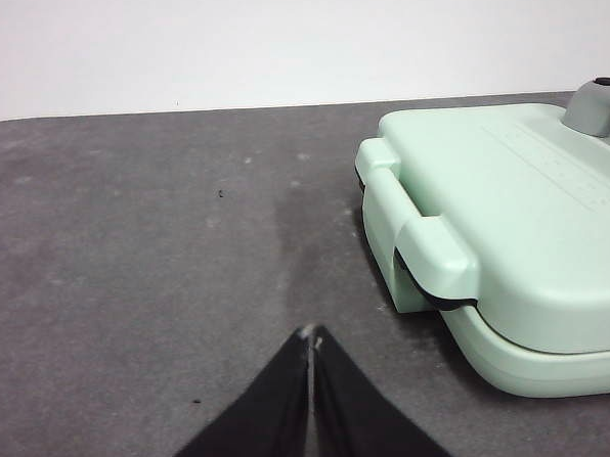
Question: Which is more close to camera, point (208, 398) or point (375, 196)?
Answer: Point (208, 398)

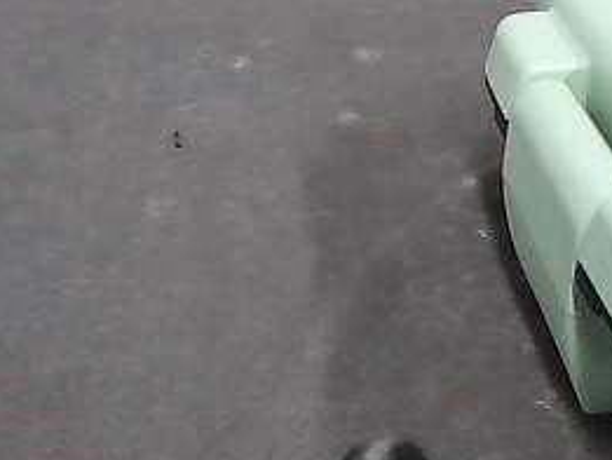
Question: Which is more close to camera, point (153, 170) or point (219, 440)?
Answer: Point (219, 440)

